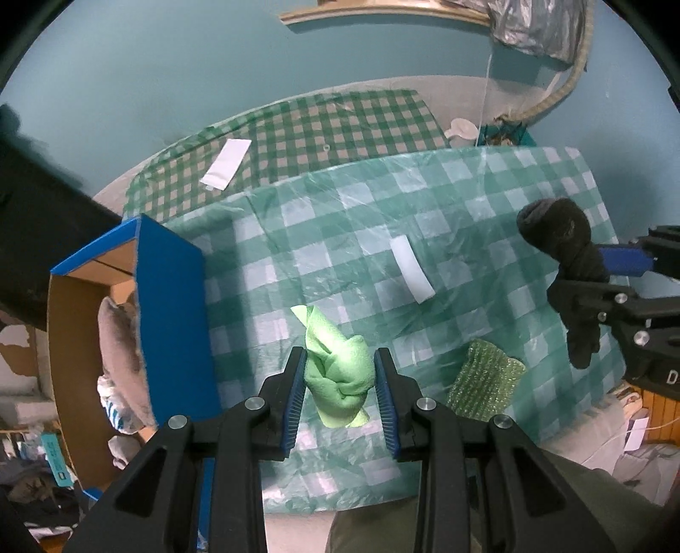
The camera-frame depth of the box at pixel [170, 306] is 201 mm.
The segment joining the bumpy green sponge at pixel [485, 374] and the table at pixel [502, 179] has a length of 247 mm.
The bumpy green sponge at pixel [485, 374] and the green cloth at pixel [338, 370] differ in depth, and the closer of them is the green cloth.
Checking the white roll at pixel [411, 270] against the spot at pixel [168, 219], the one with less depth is the white roll at pixel [411, 270].
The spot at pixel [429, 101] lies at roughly 772 mm from the camera.
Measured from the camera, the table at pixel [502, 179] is 275 mm away.
